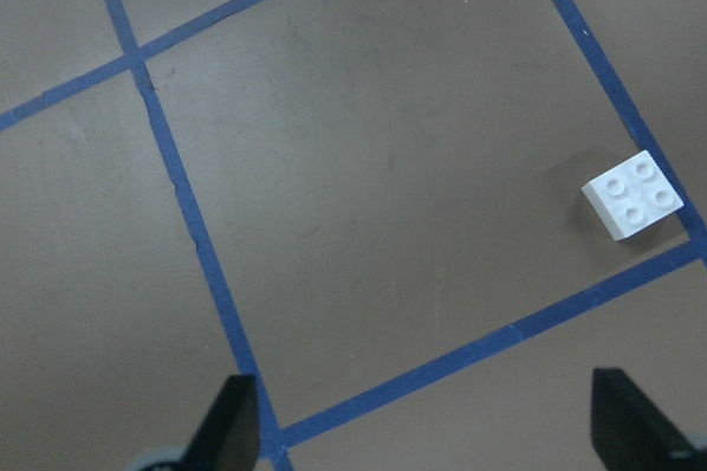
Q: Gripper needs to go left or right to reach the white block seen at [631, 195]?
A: Should be right.
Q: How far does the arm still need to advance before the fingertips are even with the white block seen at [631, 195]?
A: 4.2 inches in the pointing direction.
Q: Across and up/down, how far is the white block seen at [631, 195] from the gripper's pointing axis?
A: Shift 4.2 inches to the right and 1.7 inches up.
